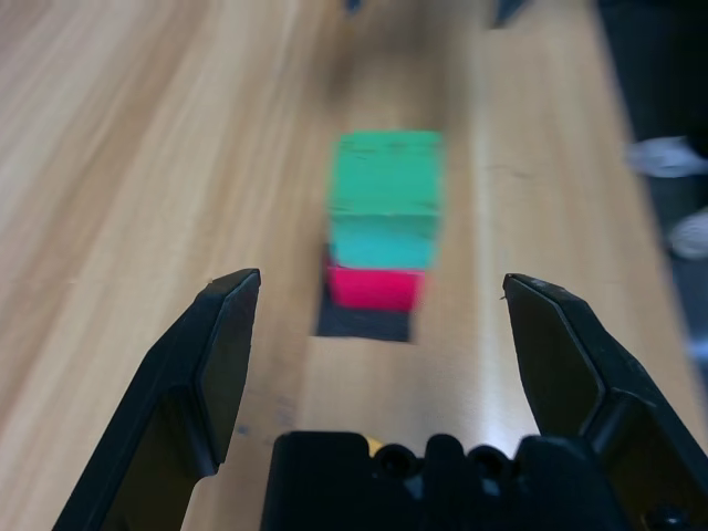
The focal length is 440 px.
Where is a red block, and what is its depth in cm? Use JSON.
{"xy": [389, 290], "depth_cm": 20.0}
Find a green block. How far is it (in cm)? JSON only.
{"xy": [387, 187], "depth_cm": 15.7}
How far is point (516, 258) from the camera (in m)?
0.224
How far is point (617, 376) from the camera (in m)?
0.078
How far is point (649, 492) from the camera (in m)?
0.070
